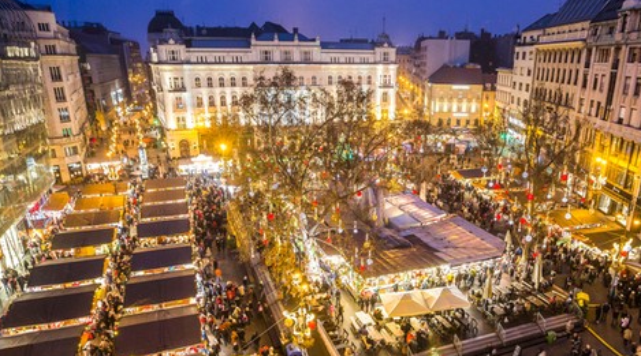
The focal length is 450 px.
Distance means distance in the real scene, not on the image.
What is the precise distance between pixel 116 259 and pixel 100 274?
4.66 m

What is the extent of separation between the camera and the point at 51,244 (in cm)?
2621

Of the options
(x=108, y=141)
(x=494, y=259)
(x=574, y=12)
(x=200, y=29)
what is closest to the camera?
(x=494, y=259)

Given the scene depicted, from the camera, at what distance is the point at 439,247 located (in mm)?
21791

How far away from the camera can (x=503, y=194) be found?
34361mm

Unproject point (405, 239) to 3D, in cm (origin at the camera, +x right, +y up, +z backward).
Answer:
(454, -326, -2307)

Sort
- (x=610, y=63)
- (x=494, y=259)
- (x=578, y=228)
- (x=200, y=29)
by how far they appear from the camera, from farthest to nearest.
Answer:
(x=200, y=29) → (x=610, y=63) → (x=578, y=228) → (x=494, y=259)

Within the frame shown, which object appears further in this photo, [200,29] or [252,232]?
[200,29]

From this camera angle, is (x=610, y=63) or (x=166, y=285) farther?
(x=610, y=63)

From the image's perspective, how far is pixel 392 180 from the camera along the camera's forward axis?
30.2m

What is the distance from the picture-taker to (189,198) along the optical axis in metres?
36.5

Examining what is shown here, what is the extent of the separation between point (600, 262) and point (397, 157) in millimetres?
20211

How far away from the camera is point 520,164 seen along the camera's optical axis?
36904 millimetres

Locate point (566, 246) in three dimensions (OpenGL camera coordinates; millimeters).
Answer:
(15578, -4307, -26468)

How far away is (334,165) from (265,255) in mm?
6609

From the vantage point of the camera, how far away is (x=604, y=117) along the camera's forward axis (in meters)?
33.0

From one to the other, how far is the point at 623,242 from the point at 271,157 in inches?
843

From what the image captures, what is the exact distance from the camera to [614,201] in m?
31.5

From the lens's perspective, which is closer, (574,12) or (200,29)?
(574,12)

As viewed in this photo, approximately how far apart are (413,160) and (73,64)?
134 feet

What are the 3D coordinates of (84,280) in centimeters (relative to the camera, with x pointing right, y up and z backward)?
(-1095, -489, -2223)

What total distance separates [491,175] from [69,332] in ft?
118

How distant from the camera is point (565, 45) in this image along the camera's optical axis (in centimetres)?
4143
